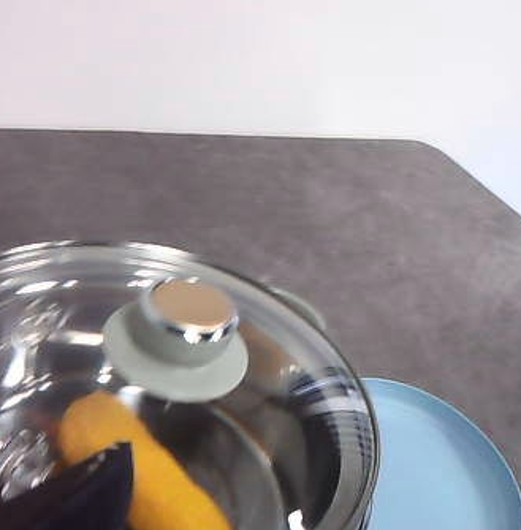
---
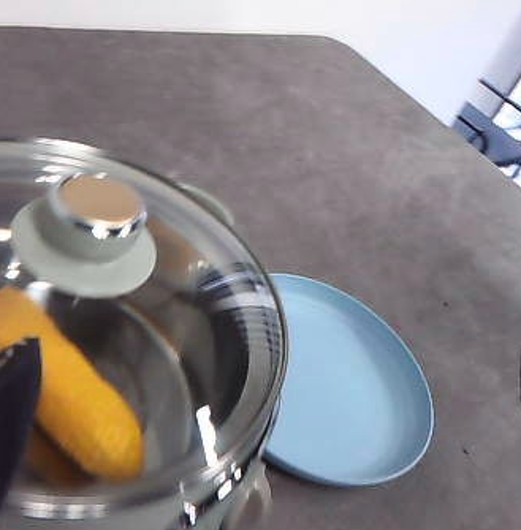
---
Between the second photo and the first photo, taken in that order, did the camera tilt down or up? up
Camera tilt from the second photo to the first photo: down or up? up
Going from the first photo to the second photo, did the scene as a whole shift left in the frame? yes
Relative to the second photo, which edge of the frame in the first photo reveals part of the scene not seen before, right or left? left
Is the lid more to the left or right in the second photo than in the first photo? left
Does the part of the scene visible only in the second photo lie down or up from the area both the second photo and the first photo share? down
